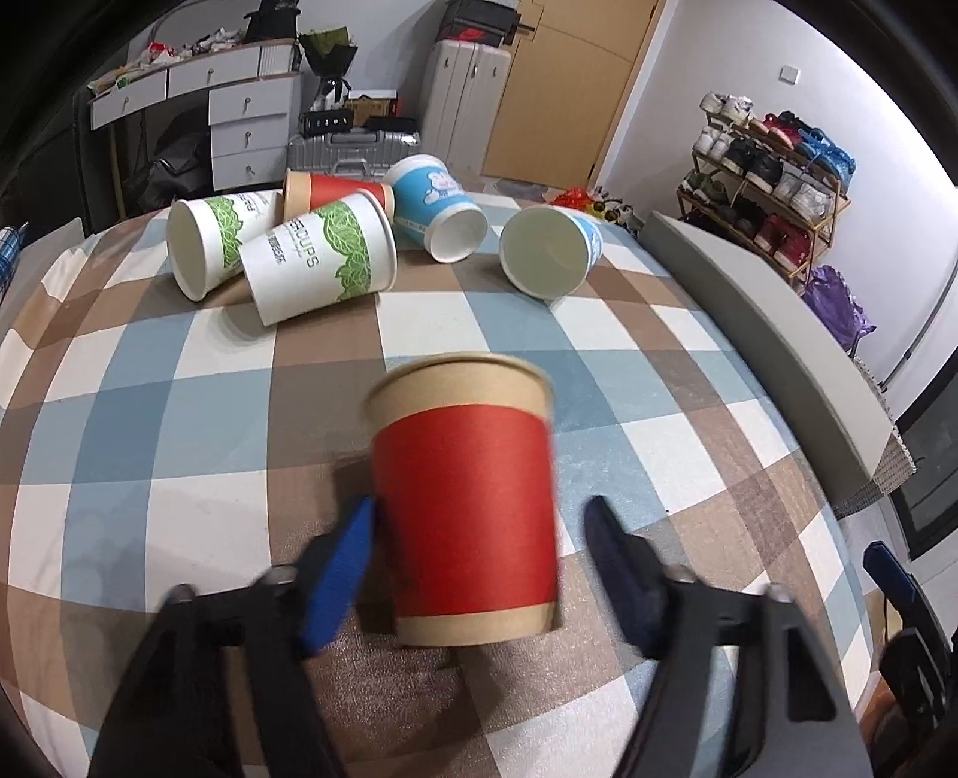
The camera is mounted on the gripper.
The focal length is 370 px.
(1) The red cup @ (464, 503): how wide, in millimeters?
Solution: Roughly 51 mm.
